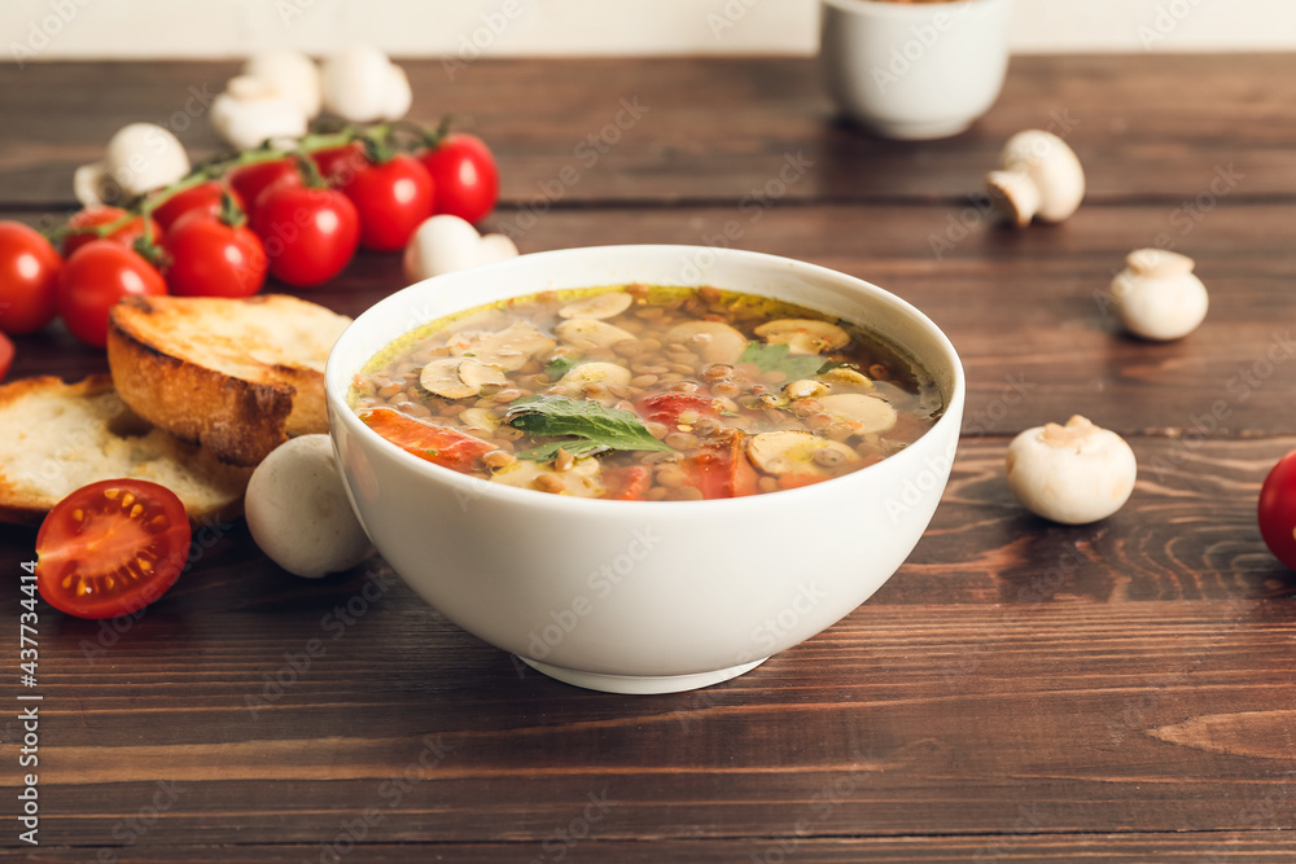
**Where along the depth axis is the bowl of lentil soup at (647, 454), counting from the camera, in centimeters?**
Somewhere near 43.5 centimeters.

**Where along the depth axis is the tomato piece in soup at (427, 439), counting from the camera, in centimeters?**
Somewhere near 44.0 centimeters.

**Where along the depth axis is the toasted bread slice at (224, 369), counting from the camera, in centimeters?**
Somewhere near 54.4 centimeters.

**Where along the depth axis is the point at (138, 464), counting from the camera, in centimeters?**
Somewhere near 54.0 centimeters.

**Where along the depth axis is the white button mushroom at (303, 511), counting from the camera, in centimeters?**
Somewhere near 48.7 centimeters.

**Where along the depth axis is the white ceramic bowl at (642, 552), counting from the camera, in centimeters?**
Somewhere near 39.8 centimeters.

